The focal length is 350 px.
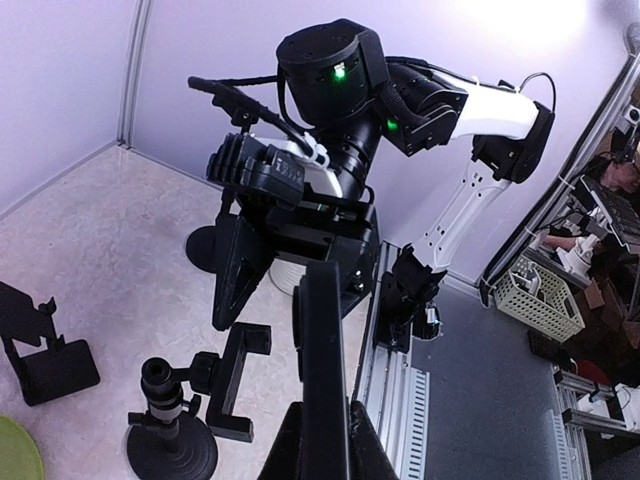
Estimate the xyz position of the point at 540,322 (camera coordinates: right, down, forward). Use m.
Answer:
(0.574, 0.214, 0.787)

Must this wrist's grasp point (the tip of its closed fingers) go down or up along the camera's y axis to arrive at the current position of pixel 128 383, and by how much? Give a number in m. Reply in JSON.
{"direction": "down", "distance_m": 0.137}

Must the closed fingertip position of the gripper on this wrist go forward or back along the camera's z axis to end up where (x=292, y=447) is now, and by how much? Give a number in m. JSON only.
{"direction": "back", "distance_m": 0.025}

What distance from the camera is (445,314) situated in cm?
72.7

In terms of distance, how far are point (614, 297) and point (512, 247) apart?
266.8 cm

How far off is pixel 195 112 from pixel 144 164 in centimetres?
17.2

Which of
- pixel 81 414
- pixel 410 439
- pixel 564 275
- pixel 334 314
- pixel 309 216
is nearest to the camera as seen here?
pixel 334 314

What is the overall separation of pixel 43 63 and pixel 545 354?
1.26 m

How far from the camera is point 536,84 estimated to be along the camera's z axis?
1.847 ft

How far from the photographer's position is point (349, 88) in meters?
0.24

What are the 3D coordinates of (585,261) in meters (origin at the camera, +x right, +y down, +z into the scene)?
(1.038, 0.081, 1.118)

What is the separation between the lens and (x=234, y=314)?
22.9 cm

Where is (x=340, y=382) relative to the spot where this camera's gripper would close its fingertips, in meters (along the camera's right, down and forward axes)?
(0.003, -0.021, -0.025)

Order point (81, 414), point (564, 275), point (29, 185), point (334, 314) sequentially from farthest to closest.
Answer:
point (564, 275) → point (29, 185) → point (81, 414) → point (334, 314)

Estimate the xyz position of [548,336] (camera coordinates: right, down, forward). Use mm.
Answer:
(610, 256, 789)

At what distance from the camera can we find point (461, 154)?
0.70 meters

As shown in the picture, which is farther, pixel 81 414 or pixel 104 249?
pixel 104 249

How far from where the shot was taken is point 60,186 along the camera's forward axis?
1.940ft

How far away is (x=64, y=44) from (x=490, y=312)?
3.620 ft

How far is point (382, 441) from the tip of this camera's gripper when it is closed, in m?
0.45

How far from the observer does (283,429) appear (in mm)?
76

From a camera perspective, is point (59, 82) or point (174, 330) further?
point (59, 82)

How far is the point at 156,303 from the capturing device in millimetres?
502

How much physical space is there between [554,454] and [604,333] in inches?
103.15

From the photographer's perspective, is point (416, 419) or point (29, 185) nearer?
point (416, 419)

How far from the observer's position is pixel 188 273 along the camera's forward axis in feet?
1.88

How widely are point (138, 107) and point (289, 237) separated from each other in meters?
0.79
